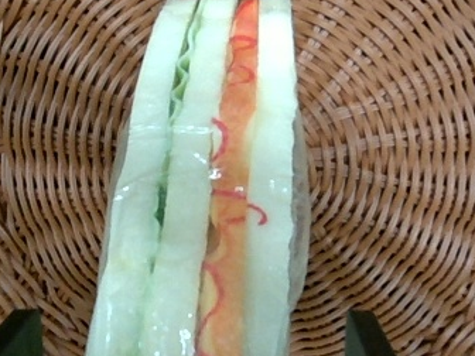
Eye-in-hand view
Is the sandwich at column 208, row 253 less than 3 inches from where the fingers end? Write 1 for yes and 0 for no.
1
